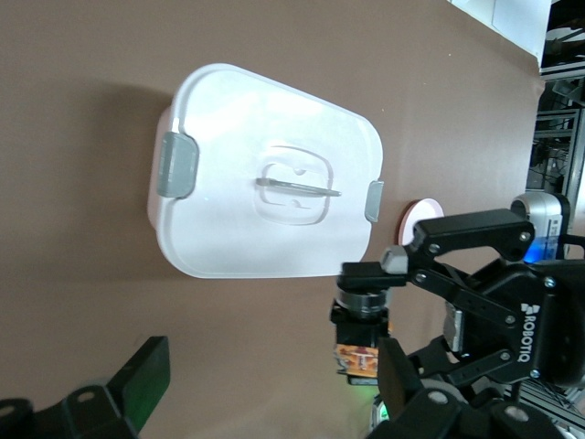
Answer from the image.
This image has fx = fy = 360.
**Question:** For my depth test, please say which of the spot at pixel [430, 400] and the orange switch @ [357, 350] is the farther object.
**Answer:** the orange switch @ [357, 350]

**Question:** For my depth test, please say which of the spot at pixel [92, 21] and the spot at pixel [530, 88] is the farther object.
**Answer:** the spot at pixel [530, 88]

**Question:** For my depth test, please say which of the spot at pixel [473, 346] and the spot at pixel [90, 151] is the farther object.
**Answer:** the spot at pixel [90, 151]

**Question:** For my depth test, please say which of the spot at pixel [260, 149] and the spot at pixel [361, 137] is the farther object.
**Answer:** the spot at pixel [361, 137]

